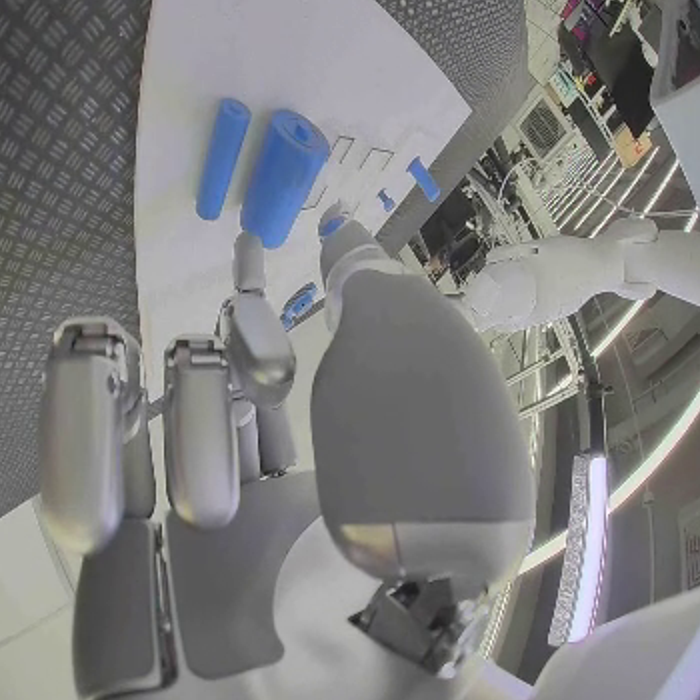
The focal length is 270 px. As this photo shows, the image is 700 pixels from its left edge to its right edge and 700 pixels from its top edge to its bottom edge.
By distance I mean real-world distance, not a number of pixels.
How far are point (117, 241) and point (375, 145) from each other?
0.693 feet

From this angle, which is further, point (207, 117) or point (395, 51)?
point (395, 51)

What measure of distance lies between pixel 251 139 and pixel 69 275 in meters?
0.121

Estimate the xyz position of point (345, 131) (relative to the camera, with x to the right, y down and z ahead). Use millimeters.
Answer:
(0, -127, 171)

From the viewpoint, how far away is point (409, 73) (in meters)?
0.164

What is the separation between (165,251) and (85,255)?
0.052 m

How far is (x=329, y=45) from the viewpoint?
0.346ft

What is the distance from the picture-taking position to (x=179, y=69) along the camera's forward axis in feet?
0.219

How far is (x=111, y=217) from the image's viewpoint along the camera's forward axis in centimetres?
9.2

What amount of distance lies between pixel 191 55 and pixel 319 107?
0.088 m

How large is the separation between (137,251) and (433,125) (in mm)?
305

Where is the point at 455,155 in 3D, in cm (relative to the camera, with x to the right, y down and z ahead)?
(19.2, -26.2, 40.5)

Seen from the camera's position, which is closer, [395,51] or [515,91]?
[395,51]

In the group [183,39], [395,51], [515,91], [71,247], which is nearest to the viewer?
[183,39]

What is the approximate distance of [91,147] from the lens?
0.060 m

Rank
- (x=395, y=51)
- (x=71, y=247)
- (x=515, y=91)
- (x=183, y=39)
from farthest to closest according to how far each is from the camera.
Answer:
(x=515, y=91), (x=395, y=51), (x=71, y=247), (x=183, y=39)

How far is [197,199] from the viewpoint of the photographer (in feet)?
0.391

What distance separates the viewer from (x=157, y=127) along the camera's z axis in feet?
0.257

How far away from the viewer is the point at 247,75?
3.58 inches

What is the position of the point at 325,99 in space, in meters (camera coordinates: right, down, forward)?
(-0.011, -0.123, 0.136)

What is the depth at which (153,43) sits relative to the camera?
0.051 meters

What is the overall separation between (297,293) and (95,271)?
29.0cm

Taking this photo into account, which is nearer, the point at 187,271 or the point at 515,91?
the point at 187,271
